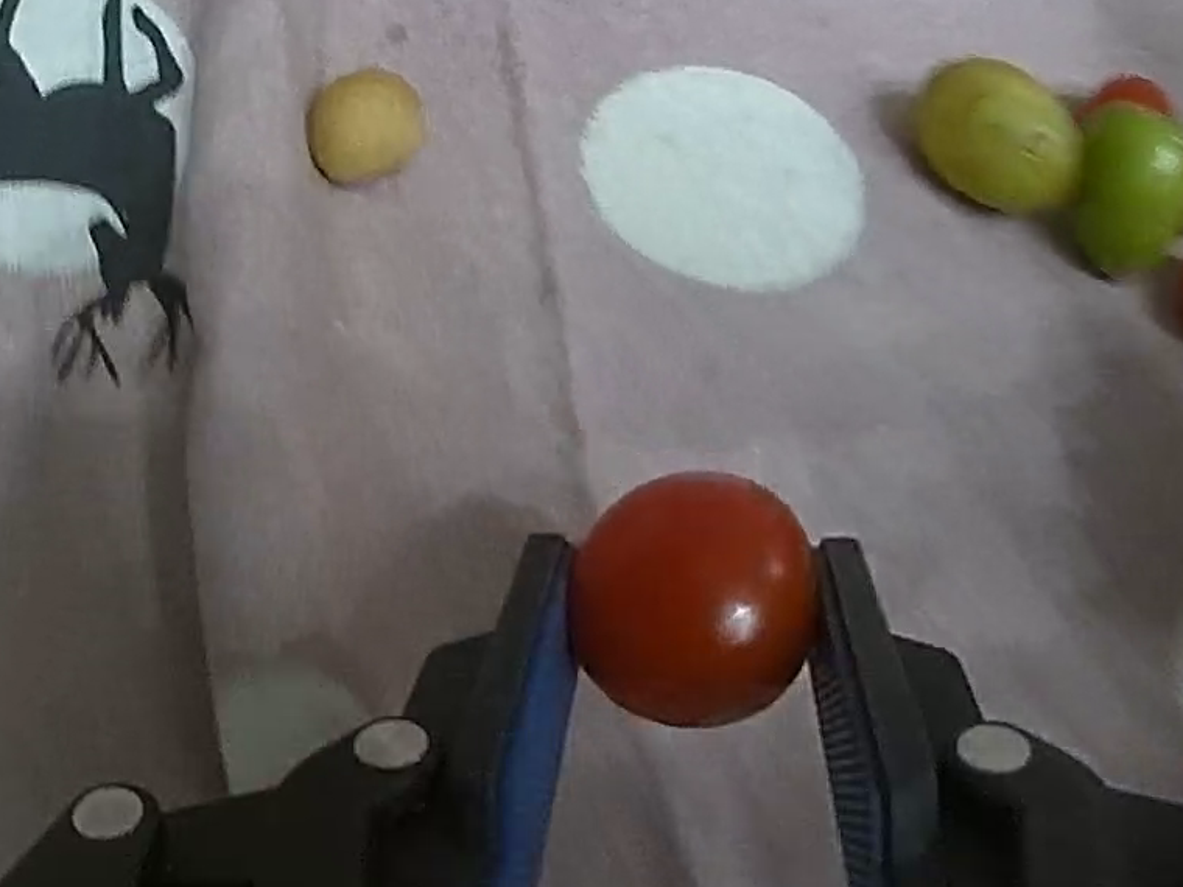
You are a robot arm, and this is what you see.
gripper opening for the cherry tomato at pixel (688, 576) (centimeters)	2.8
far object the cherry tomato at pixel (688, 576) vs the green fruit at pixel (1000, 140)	green fruit
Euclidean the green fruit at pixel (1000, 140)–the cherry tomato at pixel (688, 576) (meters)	0.155
